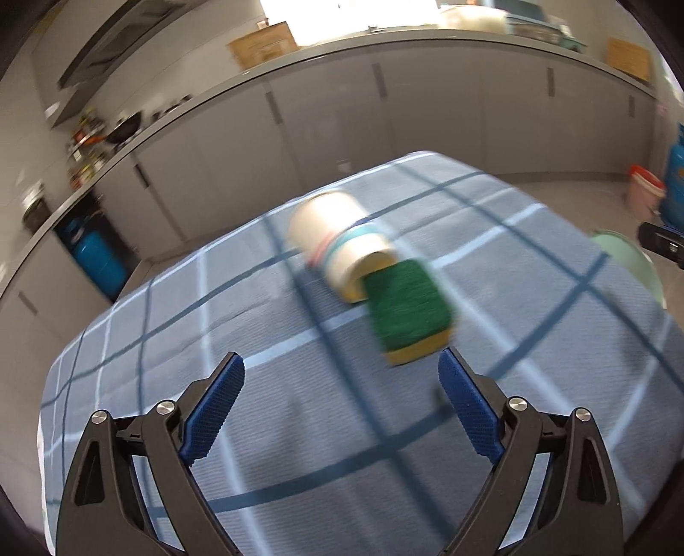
1. Find the depth of the cloth at x=171, y=334. Give it in cm. Round it.
25 cm
2. What's the depth to pixel x=522, y=328? Give it in cm. Round it.
16 cm
3. Is pixel x=550, y=195 farther from the camera than pixel x=490, y=311, or is it the other way around?
Pixel x=550, y=195
4. Depth of pixel x=335, y=260 from the viewer? Give it in cm. Round it.
19 cm
5. what depth is pixel x=230, y=477 at
Give it in cm. Round it.
13 cm
6. What's the front-to-back distance from pixel x=456, y=307 to pixel x=129, y=330, relative to the camera? Give it in cm. Round it.
9 cm
